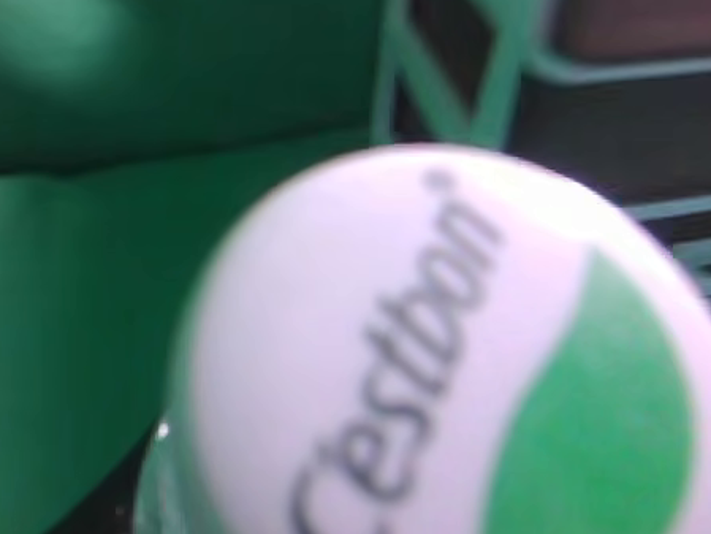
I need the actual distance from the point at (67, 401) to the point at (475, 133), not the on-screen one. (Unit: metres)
0.277 m
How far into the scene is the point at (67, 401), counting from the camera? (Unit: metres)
0.450 m
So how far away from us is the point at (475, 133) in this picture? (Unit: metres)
0.412 m
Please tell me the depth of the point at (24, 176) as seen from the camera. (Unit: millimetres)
581 mm
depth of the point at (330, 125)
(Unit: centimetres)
63.6 cm
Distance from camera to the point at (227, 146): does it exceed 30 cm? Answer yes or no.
Yes
